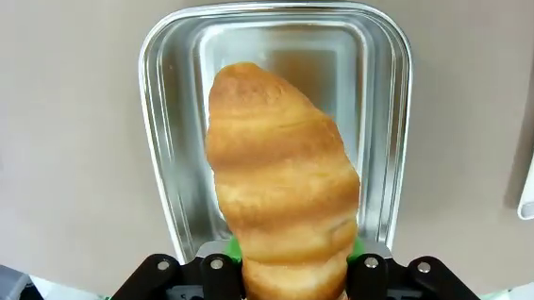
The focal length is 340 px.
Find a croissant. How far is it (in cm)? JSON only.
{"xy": [286, 178], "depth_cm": 10.0}
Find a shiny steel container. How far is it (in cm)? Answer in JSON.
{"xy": [341, 51], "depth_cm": 19.8}
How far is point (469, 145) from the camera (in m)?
0.226
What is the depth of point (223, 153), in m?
0.102
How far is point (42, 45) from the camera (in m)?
0.199
